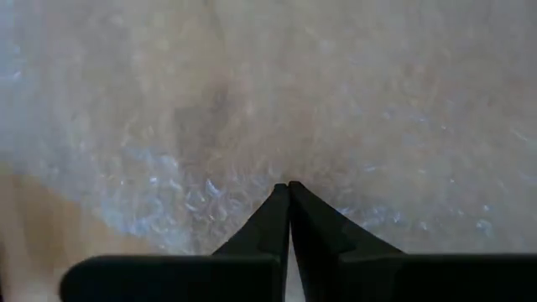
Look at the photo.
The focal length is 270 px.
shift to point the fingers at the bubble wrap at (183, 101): left by 1.7 in / up by 1.5 in
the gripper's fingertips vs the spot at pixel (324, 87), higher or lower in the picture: lower
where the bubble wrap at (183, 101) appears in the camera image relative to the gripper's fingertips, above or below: above
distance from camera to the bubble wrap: 4.0 in
